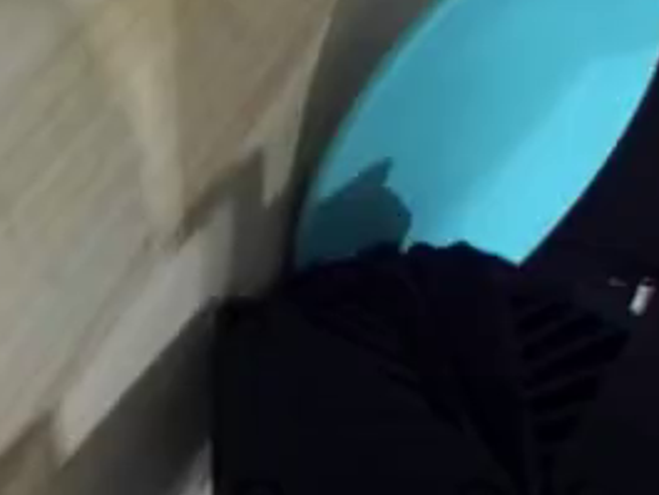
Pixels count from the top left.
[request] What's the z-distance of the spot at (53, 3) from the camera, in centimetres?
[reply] 8.9cm
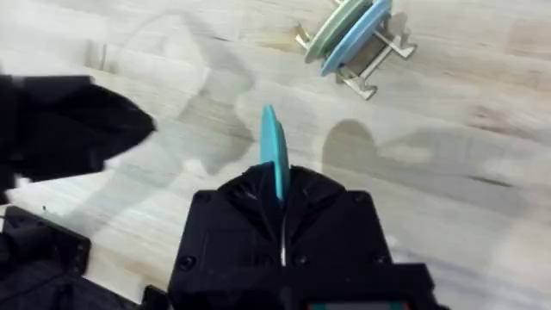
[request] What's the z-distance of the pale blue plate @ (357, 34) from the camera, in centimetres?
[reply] 30.5cm
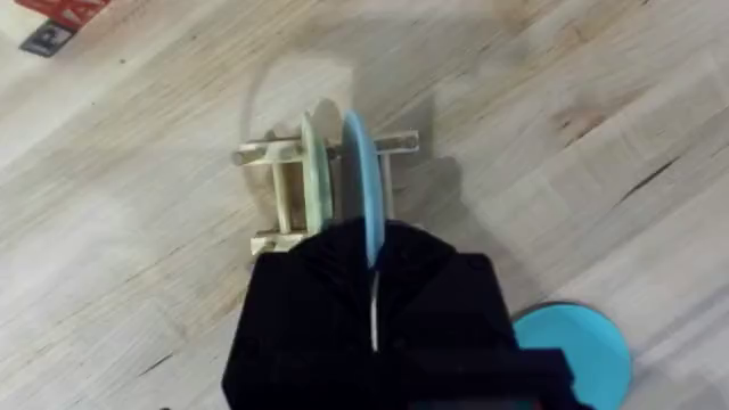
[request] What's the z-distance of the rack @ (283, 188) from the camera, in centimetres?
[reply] 30.3cm
